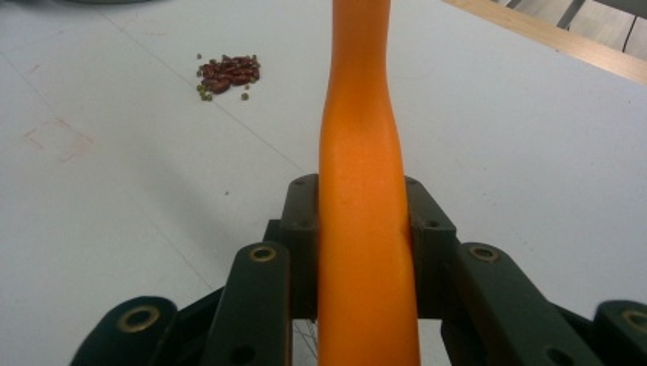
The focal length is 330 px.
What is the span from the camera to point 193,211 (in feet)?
0.68

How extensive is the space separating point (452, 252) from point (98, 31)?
0.37 m

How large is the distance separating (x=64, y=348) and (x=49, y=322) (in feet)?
0.06

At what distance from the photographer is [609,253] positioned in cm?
21.0

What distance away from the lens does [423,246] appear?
7.8 cm

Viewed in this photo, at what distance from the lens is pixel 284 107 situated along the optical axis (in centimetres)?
26.7

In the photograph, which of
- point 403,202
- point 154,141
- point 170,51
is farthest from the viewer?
point 170,51

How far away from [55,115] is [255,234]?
184 millimetres

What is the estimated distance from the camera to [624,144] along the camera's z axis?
269 millimetres

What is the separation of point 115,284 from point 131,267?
0.037 ft

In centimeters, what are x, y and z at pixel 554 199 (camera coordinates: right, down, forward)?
(16.3, 1.2, 23.2)

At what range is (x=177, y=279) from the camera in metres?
0.18

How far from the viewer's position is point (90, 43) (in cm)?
30.1

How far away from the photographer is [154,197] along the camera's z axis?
21.1cm

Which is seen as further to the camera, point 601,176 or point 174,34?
point 174,34

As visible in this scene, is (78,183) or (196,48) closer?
(78,183)

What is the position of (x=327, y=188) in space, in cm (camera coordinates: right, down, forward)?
(0.1, 0.2, 8.9)
